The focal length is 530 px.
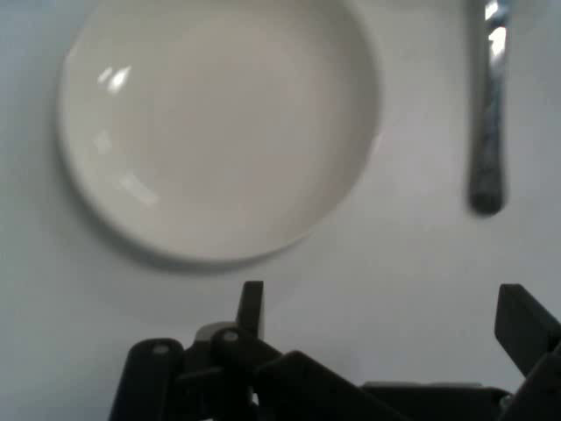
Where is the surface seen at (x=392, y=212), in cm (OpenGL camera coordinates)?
(6.7, -0.2, -31.9)

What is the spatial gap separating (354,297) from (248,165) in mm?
100

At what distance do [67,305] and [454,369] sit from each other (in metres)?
0.22

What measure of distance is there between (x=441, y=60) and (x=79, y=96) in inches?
8.63

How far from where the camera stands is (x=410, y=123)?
1.079 ft

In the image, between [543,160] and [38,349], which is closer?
[38,349]

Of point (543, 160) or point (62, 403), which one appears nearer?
point (62, 403)

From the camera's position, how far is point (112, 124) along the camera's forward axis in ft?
1.00

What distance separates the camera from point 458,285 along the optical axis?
0.32m

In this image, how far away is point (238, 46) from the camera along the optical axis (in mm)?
323

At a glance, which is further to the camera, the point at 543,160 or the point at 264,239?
the point at 543,160

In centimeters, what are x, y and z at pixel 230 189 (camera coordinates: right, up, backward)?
(-3.0, 1.2, -30.7)

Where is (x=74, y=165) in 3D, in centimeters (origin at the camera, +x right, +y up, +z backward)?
(-11.2, 2.4, -29.1)

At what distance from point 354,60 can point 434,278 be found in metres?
0.14

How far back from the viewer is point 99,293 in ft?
1.00

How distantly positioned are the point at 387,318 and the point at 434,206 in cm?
7.3

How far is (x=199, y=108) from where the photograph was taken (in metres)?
0.32

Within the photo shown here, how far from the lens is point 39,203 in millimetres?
309

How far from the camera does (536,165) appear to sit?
1.079ft

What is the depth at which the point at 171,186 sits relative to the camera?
306mm

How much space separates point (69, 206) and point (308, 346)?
0.16 metres
